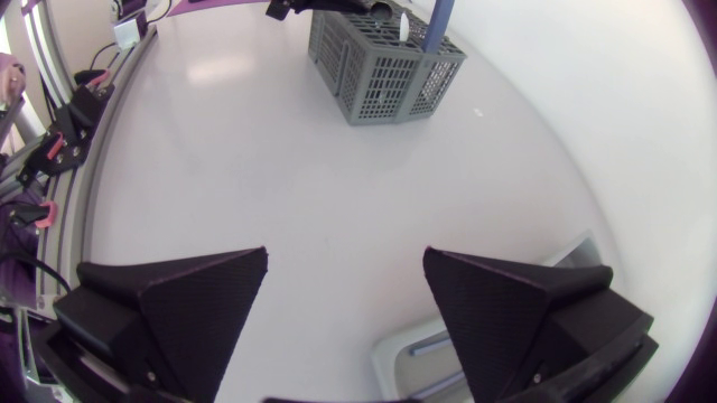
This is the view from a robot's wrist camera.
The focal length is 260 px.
Which is closer to where the photo was taken from, point [173, 113] or point [281, 363]? Reply in plain English.
Answer: The closer one is point [281, 363].
Which is closer to where the photo was taken from, point [233, 109] or point [362, 324]? Reply in plain English.
Answer: The closer one is point [362, 324].
Which is closer to where the photo was taken from, point [457, 326] or point [370, 316]? Reply in plain English.
Answer: The closer one is point [457, 326].
What is the depth value of point [546, 247]? Reply in plain English.
Answer: 0.28 metres, roughly.
Could you work out the distance between point [546, 247] and point [233, 109]? Reply in plain English.
Answer: 0.48 metres or so.
In three-dimensional space, how far apart are point [173, 113] and point [370, 316]? Reply in plain English.
Answer: Approximately 0.35 metres.
